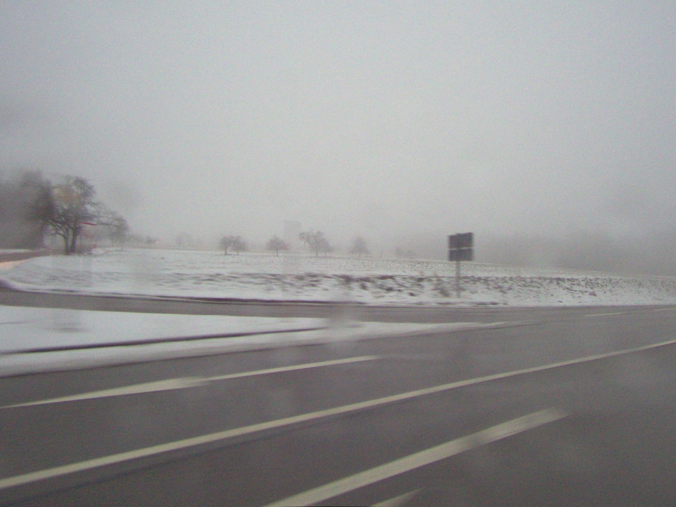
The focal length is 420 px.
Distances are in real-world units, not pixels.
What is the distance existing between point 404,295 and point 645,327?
8.52 m

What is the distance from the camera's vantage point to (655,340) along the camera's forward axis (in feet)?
30.1

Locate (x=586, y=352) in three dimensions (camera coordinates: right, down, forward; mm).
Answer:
(4633, 1775, 7806)

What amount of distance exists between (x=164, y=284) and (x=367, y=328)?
1323 centimetres

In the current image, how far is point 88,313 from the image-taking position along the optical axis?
8817mm

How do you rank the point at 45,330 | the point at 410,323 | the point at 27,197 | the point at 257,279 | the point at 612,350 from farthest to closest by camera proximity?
the point at 257,279, the point at 410,323, the point at 612,350, the point at 45,330, the point at 27,197

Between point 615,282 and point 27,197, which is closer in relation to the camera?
point 27,197

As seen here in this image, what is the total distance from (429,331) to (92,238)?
16338 millimetres

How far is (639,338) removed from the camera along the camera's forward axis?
9.13m

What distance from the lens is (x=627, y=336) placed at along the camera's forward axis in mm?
9425

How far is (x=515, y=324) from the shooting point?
11.3 metres

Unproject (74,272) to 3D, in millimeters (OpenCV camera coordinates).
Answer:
(-13848, 953, 21729)

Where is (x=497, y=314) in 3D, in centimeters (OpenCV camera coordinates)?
(513, 190, 1344)

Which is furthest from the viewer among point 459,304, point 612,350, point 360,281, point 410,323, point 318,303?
point 360,281

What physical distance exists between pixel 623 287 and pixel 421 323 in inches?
1018

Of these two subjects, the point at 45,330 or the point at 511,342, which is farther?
the point at 511,342

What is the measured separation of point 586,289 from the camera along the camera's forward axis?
27277mm

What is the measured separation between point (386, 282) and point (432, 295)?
2647 millimetres

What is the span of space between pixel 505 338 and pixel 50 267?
24.9 metres

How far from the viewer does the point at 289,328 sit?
8867mm

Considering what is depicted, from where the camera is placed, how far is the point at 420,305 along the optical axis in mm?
17193

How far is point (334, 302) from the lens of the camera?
1606cm

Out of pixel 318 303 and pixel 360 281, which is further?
pixel 360 281
